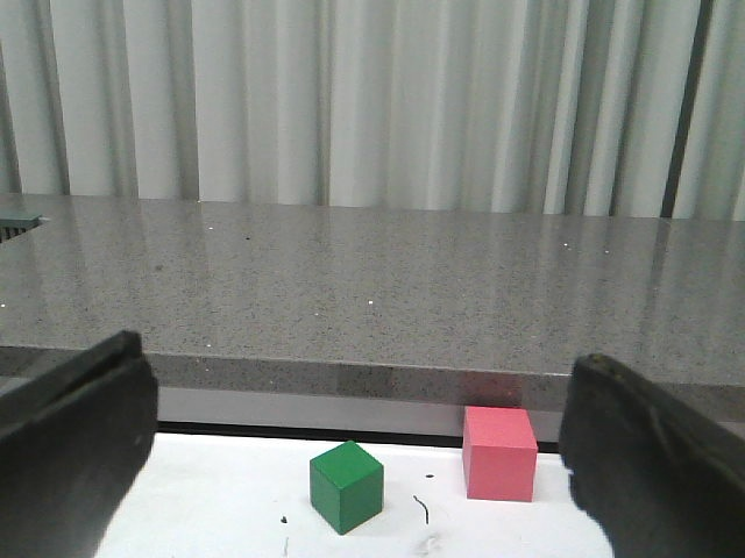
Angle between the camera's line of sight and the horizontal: 22 degrees
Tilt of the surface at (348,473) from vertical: 89 degrees
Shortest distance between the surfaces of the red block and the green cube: 7.8cm
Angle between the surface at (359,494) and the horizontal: 88 degrees
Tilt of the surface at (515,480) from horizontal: 90 degrees
